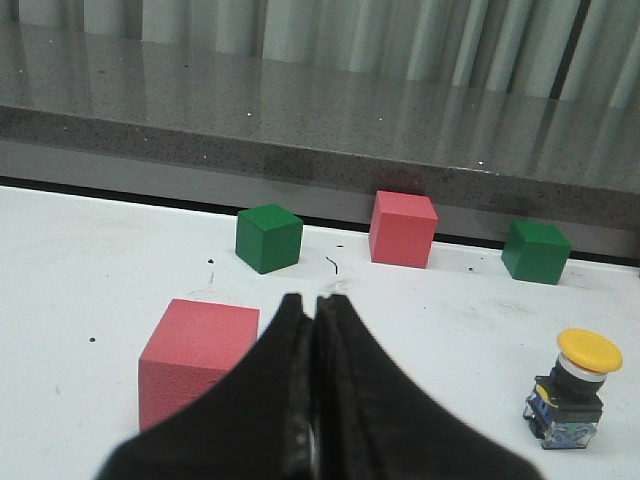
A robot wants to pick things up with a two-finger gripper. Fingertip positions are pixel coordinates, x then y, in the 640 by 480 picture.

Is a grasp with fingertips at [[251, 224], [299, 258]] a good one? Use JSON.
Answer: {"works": true}

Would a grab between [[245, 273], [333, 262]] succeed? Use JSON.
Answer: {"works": false, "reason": "misses"}

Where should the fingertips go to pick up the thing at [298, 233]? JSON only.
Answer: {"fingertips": [[222, 245], [307, 239]]}

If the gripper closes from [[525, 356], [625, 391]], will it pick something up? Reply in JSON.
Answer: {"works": true}

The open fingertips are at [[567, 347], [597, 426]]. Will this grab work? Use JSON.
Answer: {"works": true}

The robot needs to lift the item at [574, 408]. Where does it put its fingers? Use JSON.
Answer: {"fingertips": [[516, 361], [635, 404]]}

